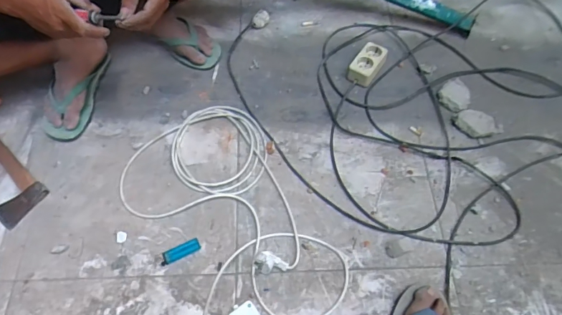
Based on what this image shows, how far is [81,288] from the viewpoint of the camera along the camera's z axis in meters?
0.732

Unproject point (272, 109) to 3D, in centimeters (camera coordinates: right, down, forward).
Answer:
(-2.1, -11.1, 93.9)

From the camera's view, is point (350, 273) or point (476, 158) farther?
point (476, 158)

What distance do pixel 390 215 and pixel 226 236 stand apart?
1.067ft

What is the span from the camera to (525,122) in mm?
947

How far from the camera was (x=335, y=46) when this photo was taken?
1.040 m

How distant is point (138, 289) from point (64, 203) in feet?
0.778

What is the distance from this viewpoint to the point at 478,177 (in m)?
0.865

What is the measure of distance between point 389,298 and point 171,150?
0.525 meters

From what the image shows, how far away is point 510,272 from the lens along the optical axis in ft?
2.491

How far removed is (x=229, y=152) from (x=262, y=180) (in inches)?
3.88

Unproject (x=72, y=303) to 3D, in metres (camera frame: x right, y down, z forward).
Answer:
(-0.368, 0.257, 0.720)

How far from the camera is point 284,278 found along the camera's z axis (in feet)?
2.451

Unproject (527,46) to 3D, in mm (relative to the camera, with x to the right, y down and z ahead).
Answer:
(641, -288, 1066)

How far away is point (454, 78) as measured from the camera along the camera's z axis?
38.65 inches

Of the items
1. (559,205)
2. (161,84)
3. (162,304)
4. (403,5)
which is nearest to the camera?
(162,304)

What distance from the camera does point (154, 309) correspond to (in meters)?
0.716

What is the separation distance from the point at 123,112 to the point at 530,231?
89.3 cm

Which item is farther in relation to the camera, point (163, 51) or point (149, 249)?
point (163, 51)

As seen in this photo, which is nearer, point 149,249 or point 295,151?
point 149,249

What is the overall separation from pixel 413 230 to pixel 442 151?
0.200 m

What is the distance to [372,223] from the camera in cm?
80.4

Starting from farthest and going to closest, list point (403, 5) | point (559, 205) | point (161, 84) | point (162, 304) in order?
1. point (403, 5)
2. point (161, 84)
3. point (559, 205)
4. point (162, 304)
